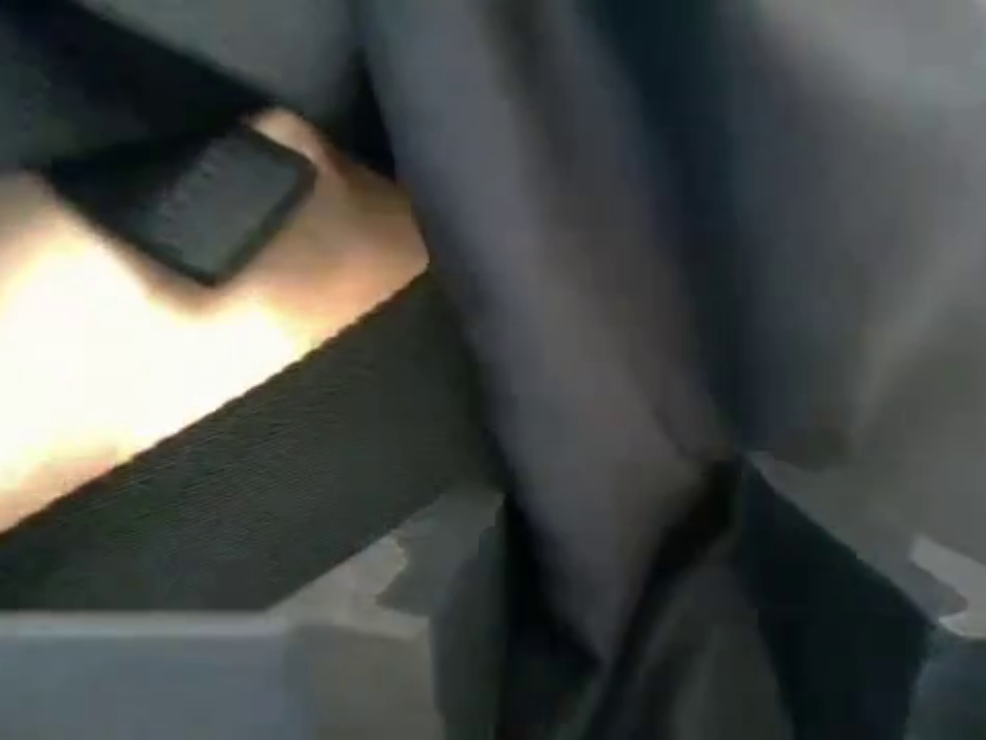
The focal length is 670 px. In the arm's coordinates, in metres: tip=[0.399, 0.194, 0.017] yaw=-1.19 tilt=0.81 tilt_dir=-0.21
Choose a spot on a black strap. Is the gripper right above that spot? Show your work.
Black strap: at (249, 512)
Spot straight below the gripper: (636, 485)
Error right in the picture ≈ -0.056 m
Error up in the picture ≈ -0.006 m
Picture right, in the arm's axes = (cos(yaw), sin(yaw)) = (cos(-1.19), sin(-1.19)) = (0.372, -0.928)
Picture up, in the arm's axes = (-sin(yaw), cos(yaw)) = (0.928, 0.372)
Move = error right · picture right + error up · picture up = -0.056 · (0.372, -0.928) + (-0.006) · (0.928, 0.372) = (-0.026, 0.050) m
Goal = tip + move = (0.399, 0.194) + (-0.026, 0.050) = (0.373, 0.244) m
Length of the move = √((-0.026)² + 0.050²) = 0.056 m
Lined up (within 0.02 m)? 0.056 ≥ 0.02, so no
